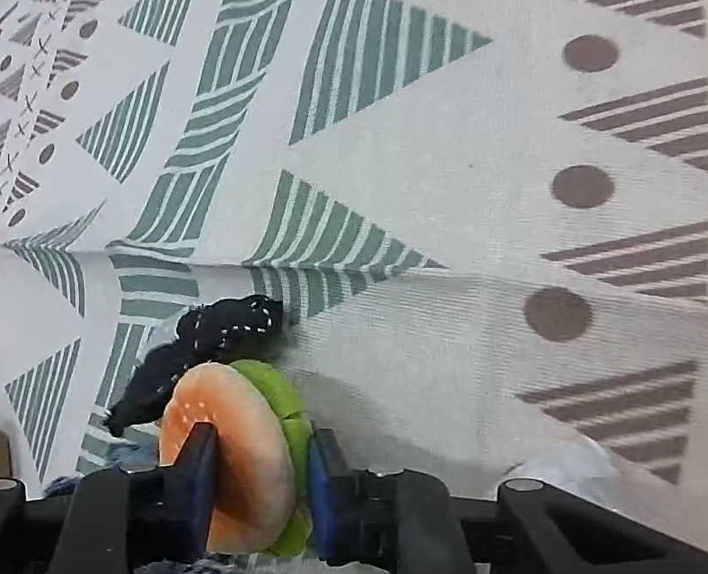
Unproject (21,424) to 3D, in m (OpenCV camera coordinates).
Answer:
(-0.162, 0.069, 0.283)

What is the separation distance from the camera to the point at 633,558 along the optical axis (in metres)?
0.075

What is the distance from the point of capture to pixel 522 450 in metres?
0.152

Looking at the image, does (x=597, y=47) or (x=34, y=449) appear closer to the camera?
(x=597, y=47)

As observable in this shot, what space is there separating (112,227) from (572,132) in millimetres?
192

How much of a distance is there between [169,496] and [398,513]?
0.120ft

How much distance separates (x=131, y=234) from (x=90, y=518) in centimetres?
19.5

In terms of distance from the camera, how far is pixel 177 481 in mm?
99

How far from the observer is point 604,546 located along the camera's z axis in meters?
0.079

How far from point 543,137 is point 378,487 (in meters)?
0.114

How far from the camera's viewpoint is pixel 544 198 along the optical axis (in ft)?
0.550

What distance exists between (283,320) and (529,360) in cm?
7.7

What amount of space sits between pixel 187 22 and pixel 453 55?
0.539 ft

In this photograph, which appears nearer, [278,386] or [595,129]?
[278,386]

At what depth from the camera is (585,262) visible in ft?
0.511

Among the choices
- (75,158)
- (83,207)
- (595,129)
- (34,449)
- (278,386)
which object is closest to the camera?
(278,386)

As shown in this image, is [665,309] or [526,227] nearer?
[665,309]

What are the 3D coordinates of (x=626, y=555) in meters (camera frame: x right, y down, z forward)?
(0.037, 0.035, 0.076)

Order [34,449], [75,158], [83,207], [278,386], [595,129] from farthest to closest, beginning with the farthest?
[75,158] → [83,207] → [34,449] → [595,129] → [278,386]

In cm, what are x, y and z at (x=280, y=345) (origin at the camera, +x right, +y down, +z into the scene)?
(-2.2, 1.8, 19.6)

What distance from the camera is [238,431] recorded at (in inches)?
5.02

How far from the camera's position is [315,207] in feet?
0.666

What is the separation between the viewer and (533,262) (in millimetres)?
162
